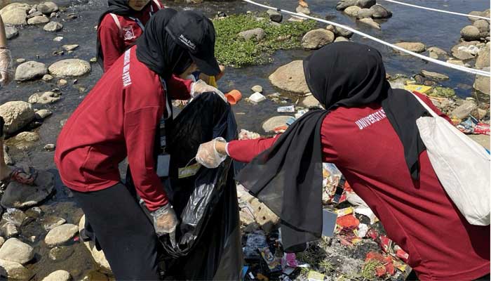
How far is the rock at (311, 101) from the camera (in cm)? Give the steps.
Endpoints: (301, 103), (319, 103)
True size: about 25.6 cm
Size in pixels = 319 - 301 = 18 px
Focal length: about 460 px
Depth = focal length * true size / size in pixels = 460 * 25.6 / 18 = 654.2 cm
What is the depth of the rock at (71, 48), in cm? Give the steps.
Endpoints: (62, 47), (78, 46)
True size: about 31.4 cm
Size in pixels = sqrt((78 - 62)^2 + (47 - 46)^2) = 16 px
Depth = focal length * true size / size in pixels = 460 * 31.4 / 16 = 902.8 cm
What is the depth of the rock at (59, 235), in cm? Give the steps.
Endpoints: (44, 240), (78, 229)
True size: about 32.9 cm
Size in pixels = sqrt((78 - 44)^2 + (240 - 229)^2) = 36 px
Depth = focal length * true size / size in pixels = 460 * 32.9 / 36 = 420.4 cm
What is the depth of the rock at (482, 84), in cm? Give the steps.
Endpoints: (486, 76), (483, 93)
True size: about 25.9 cm
Size in pixels = sqrt((486 - 483)^2 + (93 - 76)^2) = 17 px
Depth = focal length * true size / size in pixels = 460 * 25.9 / 17 = 700.8 cm
